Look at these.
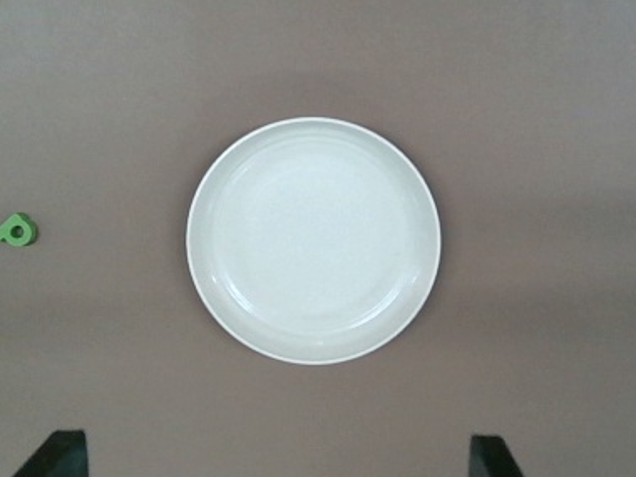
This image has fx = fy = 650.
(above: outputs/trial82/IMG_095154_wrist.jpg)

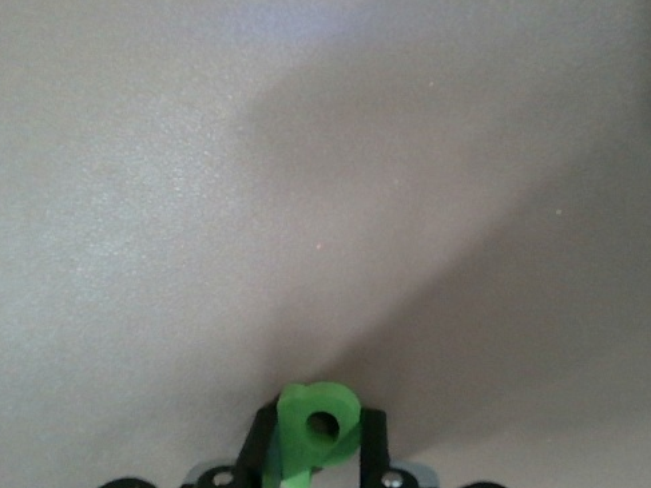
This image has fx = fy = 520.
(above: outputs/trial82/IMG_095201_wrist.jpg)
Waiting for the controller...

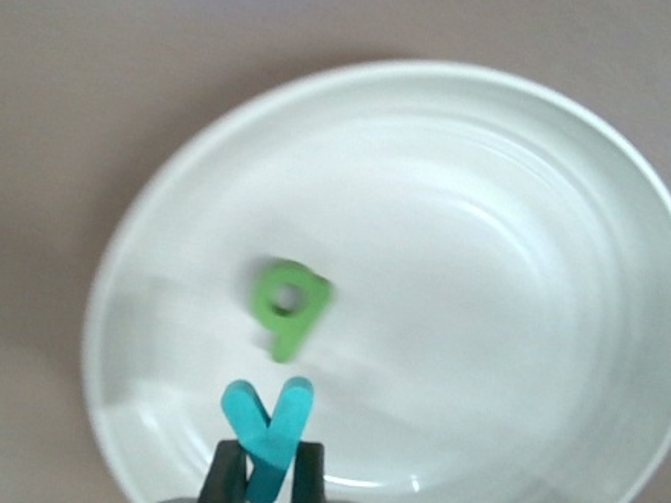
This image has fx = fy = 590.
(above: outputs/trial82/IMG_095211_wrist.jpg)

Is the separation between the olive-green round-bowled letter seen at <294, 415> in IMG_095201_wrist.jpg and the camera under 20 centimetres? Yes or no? Yes
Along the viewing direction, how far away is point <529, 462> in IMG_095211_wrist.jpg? Approximately 22.6 centimetres.
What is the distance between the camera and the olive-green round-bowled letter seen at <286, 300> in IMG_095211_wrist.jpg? About 19.9 centimetres.
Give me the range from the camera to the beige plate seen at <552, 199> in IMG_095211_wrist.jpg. I'd estimate 19.4 centimetres.
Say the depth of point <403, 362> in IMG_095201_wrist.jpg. Depth: 15.2 centimetres.
